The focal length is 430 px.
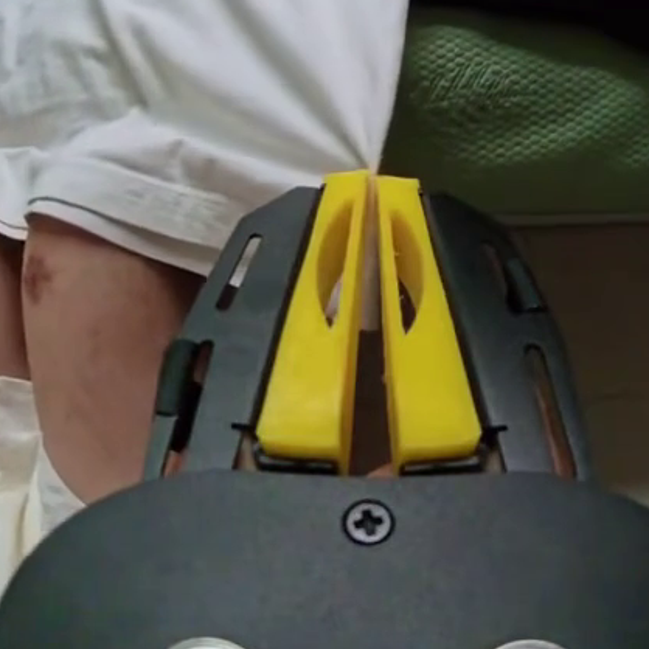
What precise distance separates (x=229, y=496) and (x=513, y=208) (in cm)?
37.5

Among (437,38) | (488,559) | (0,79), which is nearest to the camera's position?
(488,559)

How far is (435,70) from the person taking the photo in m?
0.292

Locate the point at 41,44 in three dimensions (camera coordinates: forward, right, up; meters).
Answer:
(0.402, -0.370, 0.309)

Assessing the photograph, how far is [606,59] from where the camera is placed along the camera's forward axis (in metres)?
0.256

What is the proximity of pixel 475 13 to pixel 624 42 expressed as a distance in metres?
0.134

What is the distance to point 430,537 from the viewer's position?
5.2 centimetres

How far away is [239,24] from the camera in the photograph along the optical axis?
323 millimetres

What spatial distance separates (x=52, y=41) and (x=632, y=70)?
2.068ft

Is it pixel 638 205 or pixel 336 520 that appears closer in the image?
pixel 336 520

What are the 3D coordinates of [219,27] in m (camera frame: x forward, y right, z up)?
(0.329, -0.106, 0.262)

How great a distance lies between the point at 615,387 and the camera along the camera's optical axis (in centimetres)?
76.8

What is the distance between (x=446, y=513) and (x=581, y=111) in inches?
13.87

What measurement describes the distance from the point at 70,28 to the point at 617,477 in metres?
1.184

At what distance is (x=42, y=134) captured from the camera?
0.400 m

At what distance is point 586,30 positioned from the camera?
0.254m

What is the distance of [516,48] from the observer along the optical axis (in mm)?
273

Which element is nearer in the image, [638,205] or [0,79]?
[638,205]

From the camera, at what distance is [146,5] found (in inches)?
14.16

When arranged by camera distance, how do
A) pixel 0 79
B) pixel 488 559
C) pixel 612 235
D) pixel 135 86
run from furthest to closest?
pixel 612 235
pixel 0 79
pixel 135 86
pixel 488 559

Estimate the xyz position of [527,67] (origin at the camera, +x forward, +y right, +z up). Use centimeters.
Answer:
(27.6, 16.2, 19.8)

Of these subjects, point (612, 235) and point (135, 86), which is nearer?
point (135, 86)

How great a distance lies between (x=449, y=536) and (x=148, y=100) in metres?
0.418
